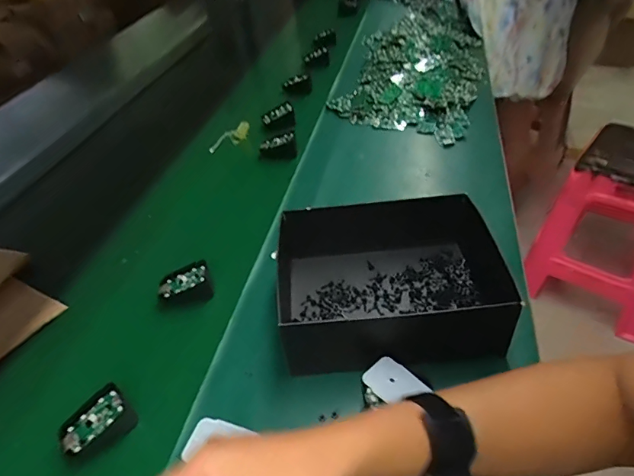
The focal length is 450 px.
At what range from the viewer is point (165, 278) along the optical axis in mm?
585

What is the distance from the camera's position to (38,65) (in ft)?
6.108

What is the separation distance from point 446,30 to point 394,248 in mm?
1032

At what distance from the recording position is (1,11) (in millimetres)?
1960

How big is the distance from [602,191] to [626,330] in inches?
17.79

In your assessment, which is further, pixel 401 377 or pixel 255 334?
pixel 255 334

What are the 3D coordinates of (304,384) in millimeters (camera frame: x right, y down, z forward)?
(-13, 152, 467)

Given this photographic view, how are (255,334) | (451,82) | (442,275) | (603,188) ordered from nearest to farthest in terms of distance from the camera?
(255,334)
(442,275)
(451,82)
(603,188)

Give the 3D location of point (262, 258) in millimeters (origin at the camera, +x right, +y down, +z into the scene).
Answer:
(-70, 26, 576)

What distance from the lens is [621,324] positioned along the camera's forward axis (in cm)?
135.3

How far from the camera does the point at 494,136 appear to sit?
0.759 meters

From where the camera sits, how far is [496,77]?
1370 millimetres

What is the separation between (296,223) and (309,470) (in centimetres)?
33.0

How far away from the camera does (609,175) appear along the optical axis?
1.196 m

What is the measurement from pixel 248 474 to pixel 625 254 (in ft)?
5.543

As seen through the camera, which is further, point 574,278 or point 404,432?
point 574,278

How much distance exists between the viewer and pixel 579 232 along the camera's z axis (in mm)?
1480

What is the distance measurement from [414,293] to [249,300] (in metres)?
0.201

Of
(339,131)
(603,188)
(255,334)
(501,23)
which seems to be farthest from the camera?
(501,23)

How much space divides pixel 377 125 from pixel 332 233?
1.351 feet

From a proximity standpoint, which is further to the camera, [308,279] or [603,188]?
[603,188]

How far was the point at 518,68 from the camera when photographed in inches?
48.35

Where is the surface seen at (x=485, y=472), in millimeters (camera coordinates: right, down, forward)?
(129, 180, 345)
